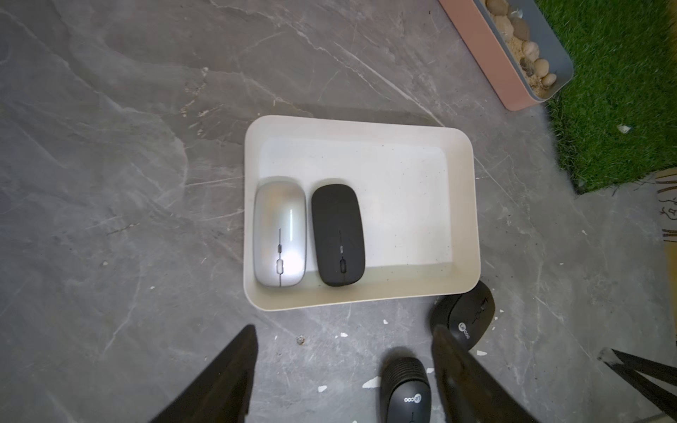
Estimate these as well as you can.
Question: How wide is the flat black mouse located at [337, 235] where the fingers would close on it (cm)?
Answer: ~5.7 centimetres

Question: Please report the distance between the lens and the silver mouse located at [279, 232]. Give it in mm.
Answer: ~252 millimetres

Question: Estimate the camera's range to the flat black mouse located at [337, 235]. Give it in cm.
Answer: ~26.8 centimetres

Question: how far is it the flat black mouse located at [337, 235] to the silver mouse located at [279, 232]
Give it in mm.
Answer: ~64 millimetres

